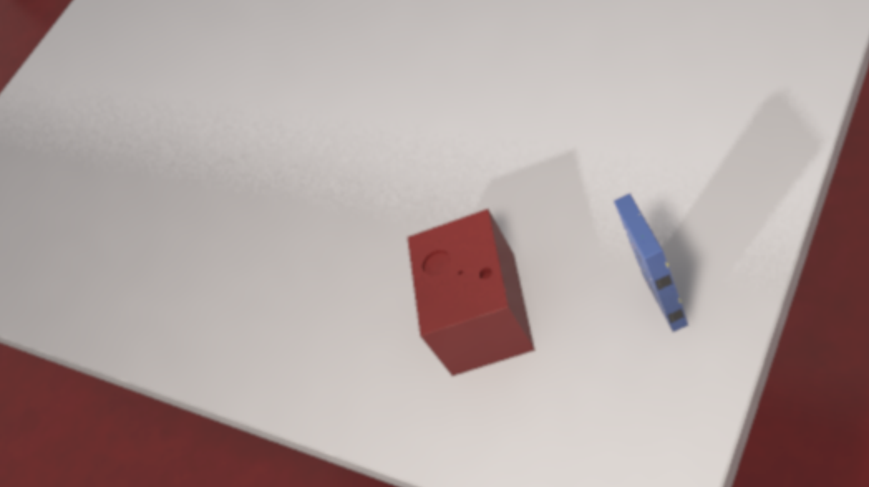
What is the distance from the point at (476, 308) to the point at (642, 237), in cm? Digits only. 15.4
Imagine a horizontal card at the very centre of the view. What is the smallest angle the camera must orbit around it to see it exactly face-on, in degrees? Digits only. 42
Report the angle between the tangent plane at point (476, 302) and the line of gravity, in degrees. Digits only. 90
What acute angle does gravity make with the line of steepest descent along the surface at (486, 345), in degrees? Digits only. 0
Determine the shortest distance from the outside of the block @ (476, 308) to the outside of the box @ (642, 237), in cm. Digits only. 10.9
